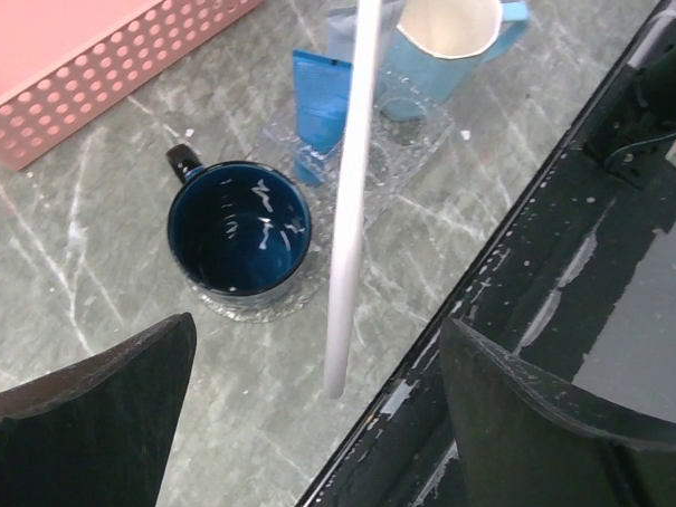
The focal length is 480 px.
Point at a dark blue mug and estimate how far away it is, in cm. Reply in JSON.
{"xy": [240, 217], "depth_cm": 36.2}
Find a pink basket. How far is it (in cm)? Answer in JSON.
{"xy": [3, 72], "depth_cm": 39.0}
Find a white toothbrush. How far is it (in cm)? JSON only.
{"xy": [355, 166], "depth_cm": 13.6}
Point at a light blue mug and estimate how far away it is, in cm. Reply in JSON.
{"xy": [450, 36], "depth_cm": 33.7}
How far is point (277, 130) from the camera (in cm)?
40.9
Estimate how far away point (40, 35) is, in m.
0.402
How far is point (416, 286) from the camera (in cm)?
40.3
